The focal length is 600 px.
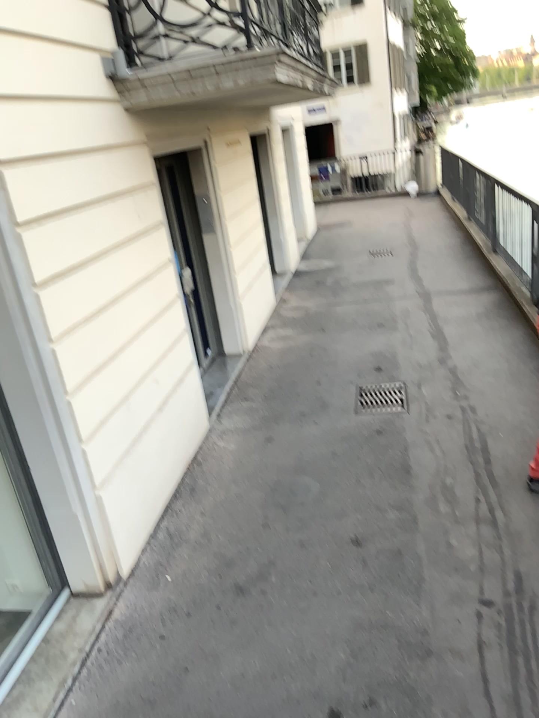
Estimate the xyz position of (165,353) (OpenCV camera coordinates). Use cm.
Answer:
(-74, -2, 421)

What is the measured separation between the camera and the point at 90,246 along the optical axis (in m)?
3.25

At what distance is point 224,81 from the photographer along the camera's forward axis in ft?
12.0

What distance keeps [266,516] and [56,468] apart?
51.8 inches

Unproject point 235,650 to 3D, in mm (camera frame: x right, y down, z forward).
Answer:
(-158, 1340, 2734)

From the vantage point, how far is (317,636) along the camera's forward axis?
9.01 feet

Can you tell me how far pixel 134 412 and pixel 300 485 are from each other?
1.17m

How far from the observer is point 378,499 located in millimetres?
3654

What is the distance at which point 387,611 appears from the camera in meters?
2.83

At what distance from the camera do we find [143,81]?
3682mm

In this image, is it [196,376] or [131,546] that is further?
[196,376]

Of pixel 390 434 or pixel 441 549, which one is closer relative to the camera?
pixel 441 549

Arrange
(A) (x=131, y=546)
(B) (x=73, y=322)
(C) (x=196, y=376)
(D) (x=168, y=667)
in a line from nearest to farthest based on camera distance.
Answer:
(D) (x=168, y=667)
(B) (x=73, y=322)
(A) (x=131, y=546)
(C) (x=196, y=376)

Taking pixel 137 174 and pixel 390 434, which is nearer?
pixel 137 174

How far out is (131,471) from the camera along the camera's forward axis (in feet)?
11.6

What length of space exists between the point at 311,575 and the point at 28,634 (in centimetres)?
146

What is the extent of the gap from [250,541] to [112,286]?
167cm

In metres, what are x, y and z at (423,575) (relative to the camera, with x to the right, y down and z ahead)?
(0.77, 1.09, 3.01)

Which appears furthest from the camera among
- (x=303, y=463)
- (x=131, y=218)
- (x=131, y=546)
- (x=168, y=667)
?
(x=303, y=463)

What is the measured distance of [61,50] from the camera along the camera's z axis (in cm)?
310

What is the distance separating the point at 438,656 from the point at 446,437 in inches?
73.2

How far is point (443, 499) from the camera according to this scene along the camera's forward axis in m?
3.55

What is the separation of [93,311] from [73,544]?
1.23m
